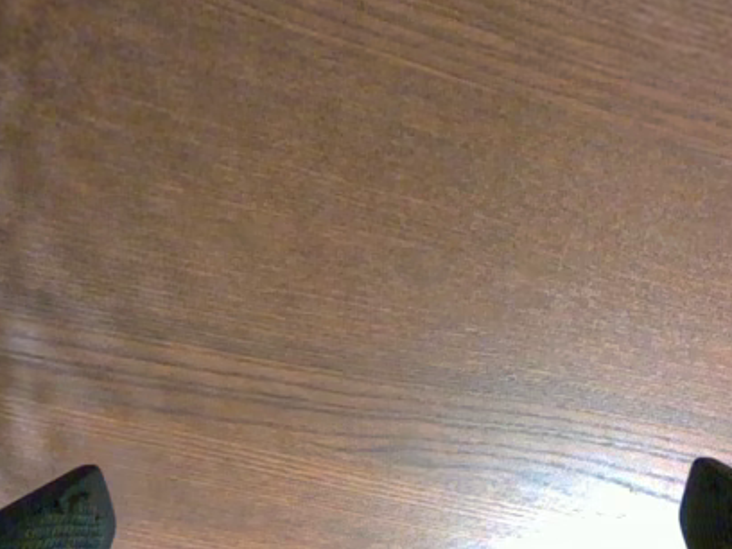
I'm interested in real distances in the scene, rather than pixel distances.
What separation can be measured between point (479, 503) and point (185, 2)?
0.826 feet

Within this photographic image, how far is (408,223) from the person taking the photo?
25.2 cm

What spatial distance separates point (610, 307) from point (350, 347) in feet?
0.393

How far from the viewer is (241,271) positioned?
0.827ft

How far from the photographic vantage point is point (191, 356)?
255 millimetres

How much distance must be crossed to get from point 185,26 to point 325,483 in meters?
0.204

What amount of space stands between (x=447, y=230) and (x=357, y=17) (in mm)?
96

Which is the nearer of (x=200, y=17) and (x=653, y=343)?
(x=200, y=17)

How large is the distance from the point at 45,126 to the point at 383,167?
137 millimetres

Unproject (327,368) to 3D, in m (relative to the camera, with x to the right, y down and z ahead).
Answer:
(-0.017, 0.042, 0.258)

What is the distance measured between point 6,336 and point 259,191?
0.402ft

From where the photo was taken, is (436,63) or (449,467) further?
(449,467)

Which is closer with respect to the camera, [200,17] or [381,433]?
[200,17]

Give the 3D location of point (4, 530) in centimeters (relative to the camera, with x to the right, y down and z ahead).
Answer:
(-4.5, 3.2, 7.3)

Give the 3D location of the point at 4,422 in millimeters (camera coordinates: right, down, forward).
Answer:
(-154, 64, 256)

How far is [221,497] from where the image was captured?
0.863 ft

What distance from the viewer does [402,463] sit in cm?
26.4

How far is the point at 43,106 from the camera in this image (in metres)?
0.242

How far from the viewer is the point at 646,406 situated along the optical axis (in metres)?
0.266

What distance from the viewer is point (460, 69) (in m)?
0.246

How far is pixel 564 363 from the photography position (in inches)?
10.32
